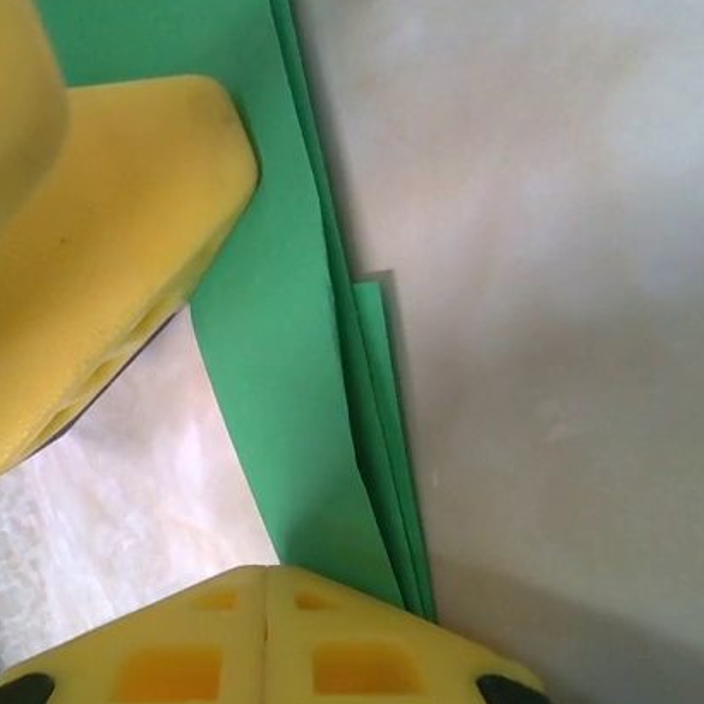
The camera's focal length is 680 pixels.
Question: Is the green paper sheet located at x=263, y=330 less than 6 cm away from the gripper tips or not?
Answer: yes

